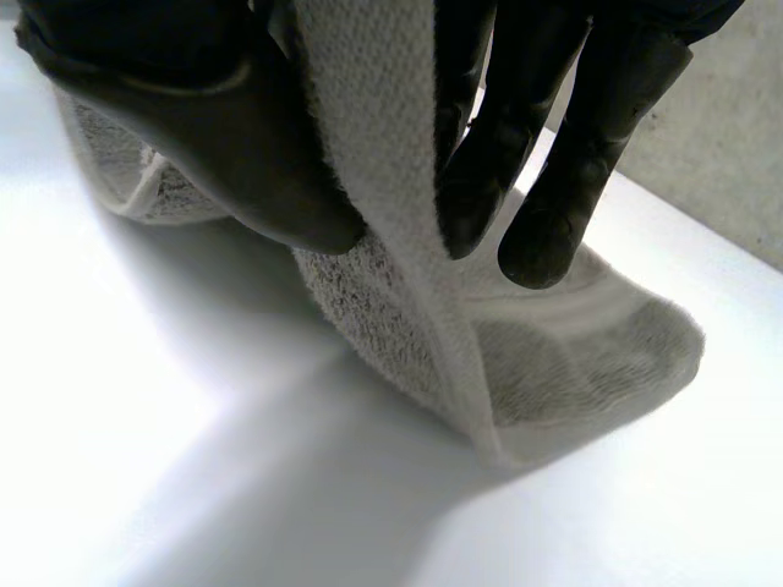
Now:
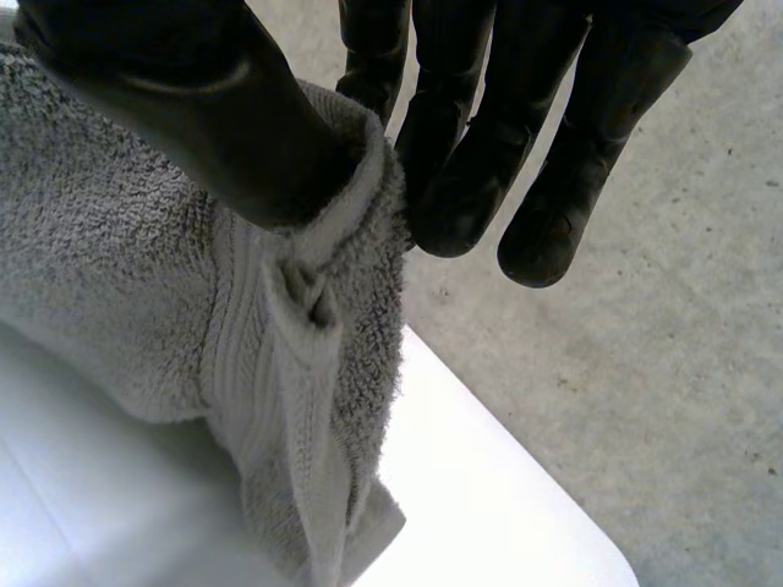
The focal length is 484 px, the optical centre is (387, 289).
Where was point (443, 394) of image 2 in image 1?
[673, 231]
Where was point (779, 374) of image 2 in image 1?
out of view
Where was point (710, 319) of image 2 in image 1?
out of view
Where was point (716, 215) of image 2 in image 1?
out of view
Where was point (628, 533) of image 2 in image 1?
out of view
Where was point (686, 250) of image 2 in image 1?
out of view
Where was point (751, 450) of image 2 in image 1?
out of view
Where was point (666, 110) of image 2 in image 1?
out of view
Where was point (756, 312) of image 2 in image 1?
out of view
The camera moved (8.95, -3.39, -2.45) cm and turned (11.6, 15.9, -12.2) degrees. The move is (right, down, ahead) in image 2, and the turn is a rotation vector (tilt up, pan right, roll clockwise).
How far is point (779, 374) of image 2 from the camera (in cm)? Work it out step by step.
Match in image 1: out of view, so can't triangulate
Depth ≈ 55.9 cm
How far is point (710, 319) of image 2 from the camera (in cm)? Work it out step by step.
Match in image 1: out of view, so can't triangulate
Depth ≈ 58.3 cm
